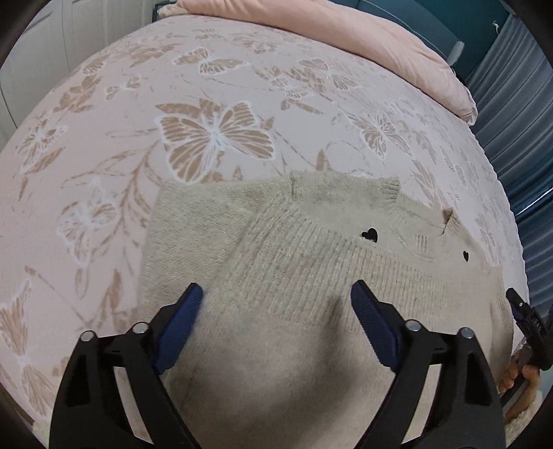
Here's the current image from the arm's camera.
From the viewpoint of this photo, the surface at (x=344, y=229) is 17.9 centimeters away.
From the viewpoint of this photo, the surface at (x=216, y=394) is 9.3 centimeters away.
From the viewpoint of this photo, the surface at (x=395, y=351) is 6.2 centimeters away.
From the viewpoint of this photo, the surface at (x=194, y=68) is 24.9 centimeters away.
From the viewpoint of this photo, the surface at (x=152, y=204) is 15.0 centimeters away.
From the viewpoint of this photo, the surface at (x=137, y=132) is 17.3 centimeters away.
